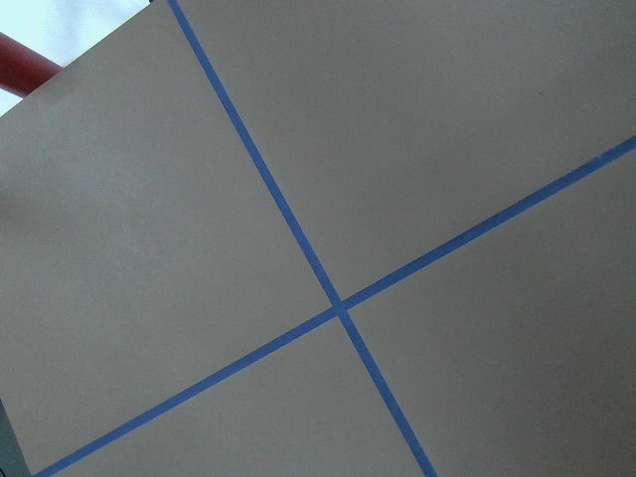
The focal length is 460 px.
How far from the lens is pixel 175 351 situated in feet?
1.582

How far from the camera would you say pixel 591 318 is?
0.395 meters

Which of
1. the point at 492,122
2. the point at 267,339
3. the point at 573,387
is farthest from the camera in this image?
the point at 267,339

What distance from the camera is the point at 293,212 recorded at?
464mm

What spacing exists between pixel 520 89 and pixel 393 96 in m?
0.115

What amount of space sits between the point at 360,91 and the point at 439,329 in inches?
9.48

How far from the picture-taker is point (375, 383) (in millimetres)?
433

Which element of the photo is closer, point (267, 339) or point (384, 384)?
point (384, 384)

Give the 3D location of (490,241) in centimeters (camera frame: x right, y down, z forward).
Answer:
(15.5, 0.1, 41.8)

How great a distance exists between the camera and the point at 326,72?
0.466m

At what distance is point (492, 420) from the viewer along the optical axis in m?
0.407

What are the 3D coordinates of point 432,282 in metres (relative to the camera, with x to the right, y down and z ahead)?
(0.106, 0.038, 0.427)

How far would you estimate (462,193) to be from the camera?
1.401 feet

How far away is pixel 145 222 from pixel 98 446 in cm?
24.6

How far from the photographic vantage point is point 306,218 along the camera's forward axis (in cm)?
46.0

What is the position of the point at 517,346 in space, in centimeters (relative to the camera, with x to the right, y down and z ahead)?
(17.5, 9.3, 40.7)

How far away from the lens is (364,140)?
1.483 feet

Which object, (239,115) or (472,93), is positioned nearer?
(472,93)

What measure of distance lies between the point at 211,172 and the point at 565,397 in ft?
1.299

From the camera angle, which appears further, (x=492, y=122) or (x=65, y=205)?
(x=65, y=205)

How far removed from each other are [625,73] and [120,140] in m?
0.504

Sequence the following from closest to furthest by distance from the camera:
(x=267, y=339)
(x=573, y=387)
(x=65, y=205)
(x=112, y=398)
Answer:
(x=573, y=387), (x=267, y=339), (x=112, y=398), (x=65, y=205)

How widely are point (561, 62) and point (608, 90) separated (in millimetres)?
47
